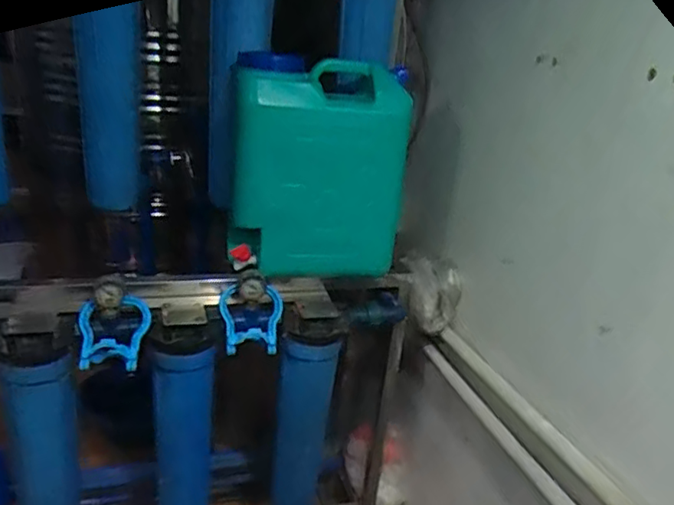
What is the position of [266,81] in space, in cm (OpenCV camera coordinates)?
(-12.4, -30.0, 106.0)

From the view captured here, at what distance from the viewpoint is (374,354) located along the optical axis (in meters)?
1.594

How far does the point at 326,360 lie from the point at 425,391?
12.99 inches

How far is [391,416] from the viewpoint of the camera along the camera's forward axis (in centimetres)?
145.8

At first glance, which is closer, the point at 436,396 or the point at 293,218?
the point at 293,218

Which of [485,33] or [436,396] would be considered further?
[436,396]

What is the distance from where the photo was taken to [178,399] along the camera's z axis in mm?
1104

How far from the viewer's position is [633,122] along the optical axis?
2.761 feet

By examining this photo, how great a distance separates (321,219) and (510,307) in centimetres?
39.8

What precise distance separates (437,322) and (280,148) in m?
0.489

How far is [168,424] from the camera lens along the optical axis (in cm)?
111.2

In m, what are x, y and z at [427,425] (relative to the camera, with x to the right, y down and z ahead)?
(0.213, 0.405, 1.415)

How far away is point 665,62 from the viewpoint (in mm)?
773

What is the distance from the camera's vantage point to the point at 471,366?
1.259m

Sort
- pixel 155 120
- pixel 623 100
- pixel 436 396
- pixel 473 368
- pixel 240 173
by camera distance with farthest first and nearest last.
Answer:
pixel 155 120 > pixel 436 396 > pixel 473 368 > pixel 240 173 > pixel 623 100

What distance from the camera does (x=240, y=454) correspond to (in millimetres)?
1575

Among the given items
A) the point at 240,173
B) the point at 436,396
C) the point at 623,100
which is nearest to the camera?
the point at 623,100

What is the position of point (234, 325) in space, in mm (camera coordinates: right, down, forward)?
(-186, 133, 1099)

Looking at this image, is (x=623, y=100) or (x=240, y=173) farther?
(x=240, y=173)

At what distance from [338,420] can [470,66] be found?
100.7 centimetres

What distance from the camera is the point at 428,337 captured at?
1.308m

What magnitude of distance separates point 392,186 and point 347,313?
269 mm

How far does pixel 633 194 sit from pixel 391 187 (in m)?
0.463
